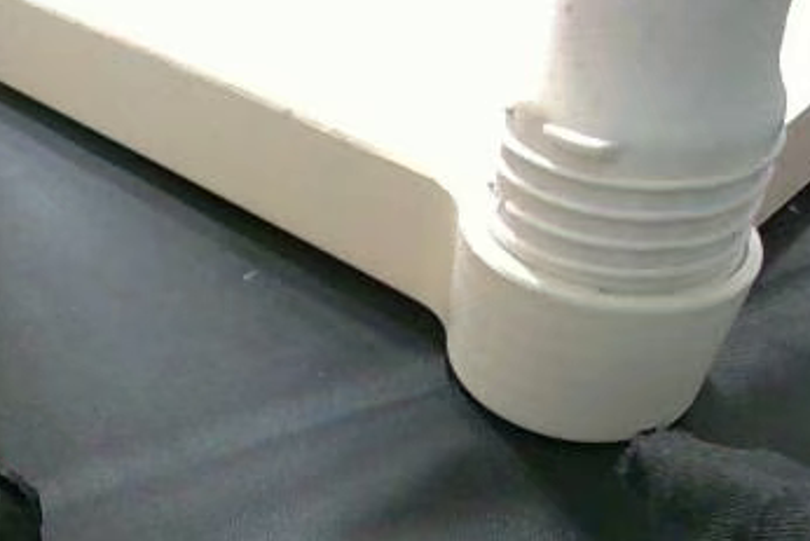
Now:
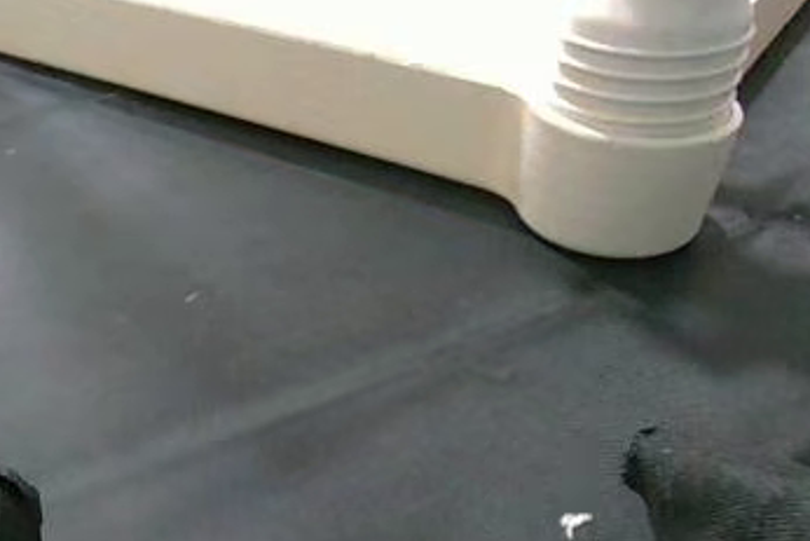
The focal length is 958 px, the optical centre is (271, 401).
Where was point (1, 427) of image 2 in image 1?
[31, 403]
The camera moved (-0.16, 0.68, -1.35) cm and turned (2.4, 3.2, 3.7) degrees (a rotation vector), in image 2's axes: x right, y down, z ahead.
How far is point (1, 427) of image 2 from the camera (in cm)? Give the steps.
In image 1: (31, 403)
Lens distortion: small
Corrected for the turn = (31, 403) rotated by (-2.4, -3.2, -3.7) degrees = (-25, 461)
Shift in y = 461 - 427 = 34 px
Pixels from centre = 461 - 401 = 60 px
Depth = (focal length * move down - pixels from centre * move ahead) / shift = (958 * 0.68 - 60 * (-1.35)) / 34 = (651.44 - (-81)) / 34 = 732.44 / 34 = 21.5 cm
